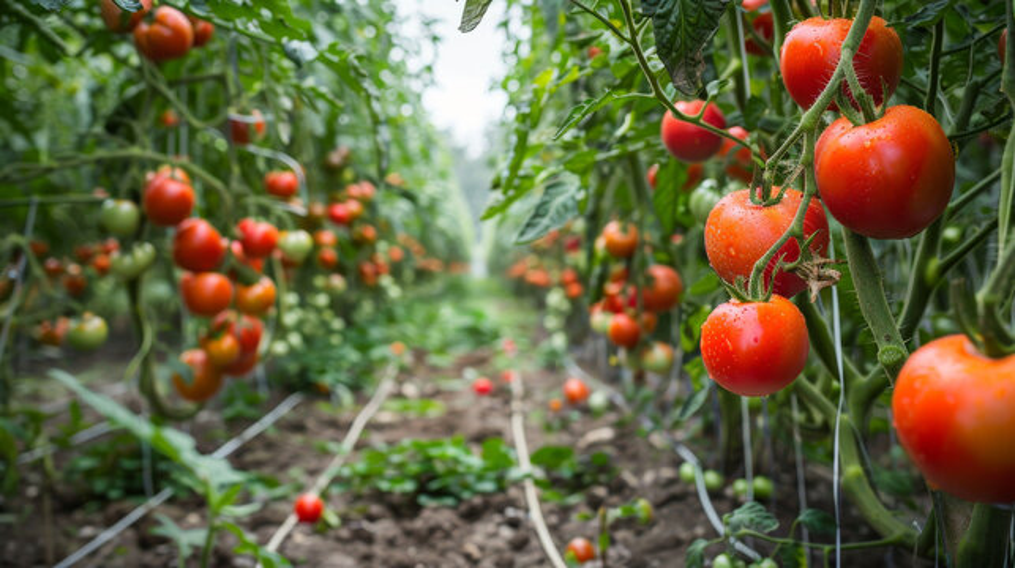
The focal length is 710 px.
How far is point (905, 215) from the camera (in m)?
0.357
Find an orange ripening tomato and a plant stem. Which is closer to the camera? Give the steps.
Orange ripening tomato: at (886, 172), depth ≈ 35.1 cm
Plant stem: at (875, 303), depth ≈ 39.8 cm
Compare the depths: 35.1 < 39.8
Answer: orange ripening tomato
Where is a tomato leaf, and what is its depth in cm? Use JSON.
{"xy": [551, 209], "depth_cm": 68.4}
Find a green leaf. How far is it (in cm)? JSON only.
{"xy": [589, 109], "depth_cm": 47.8}
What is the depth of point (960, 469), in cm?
30.2
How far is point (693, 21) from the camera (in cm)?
40.9
